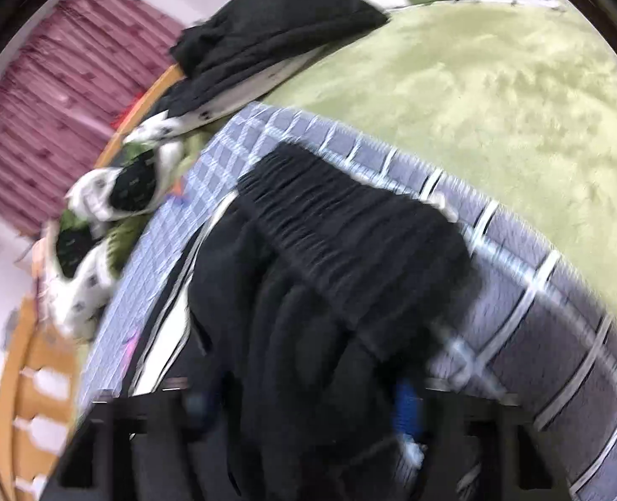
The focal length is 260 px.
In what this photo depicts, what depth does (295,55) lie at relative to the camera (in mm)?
421

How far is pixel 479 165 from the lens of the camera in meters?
0.12

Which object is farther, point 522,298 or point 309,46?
point 309,46

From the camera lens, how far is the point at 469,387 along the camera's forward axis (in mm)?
79

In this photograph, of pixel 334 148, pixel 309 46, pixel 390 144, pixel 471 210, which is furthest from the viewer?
pixel 309 46

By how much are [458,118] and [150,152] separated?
602 mm

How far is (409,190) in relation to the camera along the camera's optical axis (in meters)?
0.14

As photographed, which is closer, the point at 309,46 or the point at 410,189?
the point at 410,189

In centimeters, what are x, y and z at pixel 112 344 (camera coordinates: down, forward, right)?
(19.2, 40.9, -41.9)

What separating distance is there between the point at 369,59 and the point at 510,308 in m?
0.36

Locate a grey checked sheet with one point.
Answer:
(555,342)

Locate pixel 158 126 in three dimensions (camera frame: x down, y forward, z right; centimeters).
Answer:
(-30.0, 48.8, -35.0)

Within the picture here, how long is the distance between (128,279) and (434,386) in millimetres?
561

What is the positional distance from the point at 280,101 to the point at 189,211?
0.25 metres

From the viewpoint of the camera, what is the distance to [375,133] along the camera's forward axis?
0.19m

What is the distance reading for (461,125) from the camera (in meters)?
0.14

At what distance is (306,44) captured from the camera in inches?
15.65

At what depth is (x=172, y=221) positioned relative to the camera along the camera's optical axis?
0.40 meters
